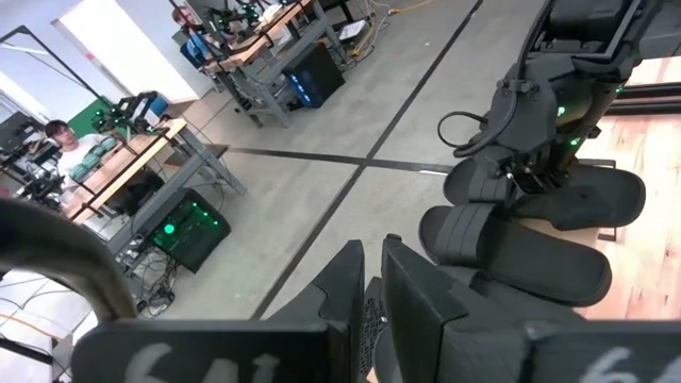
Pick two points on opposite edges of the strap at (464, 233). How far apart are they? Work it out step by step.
True size ≈ 6.1 cm
Endpoints: (442, 228), (482, 238)
Size in pixels = √((482 - 442)² + (238 - 228)²) = 41 px
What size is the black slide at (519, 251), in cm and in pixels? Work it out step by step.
True size ≈ 26.4 cm
Endpoints: (421, 220), (611, 281)
Size in pixels = √((611 - 421)² + (281 - 220)²) = 200 px
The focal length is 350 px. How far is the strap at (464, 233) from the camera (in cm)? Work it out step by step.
Distance from the camera = focal length · true size / size in pixels = 350 · 6.1 / 41 = 52.1 cm
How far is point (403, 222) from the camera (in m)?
2.01
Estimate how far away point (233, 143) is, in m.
4.19
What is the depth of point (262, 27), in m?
3.44
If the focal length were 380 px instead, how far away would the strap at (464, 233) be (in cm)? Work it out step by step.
Distance from the camera = focal length · true size / size in pixels = 380 · 6.1 / 41 = 56.5 cm
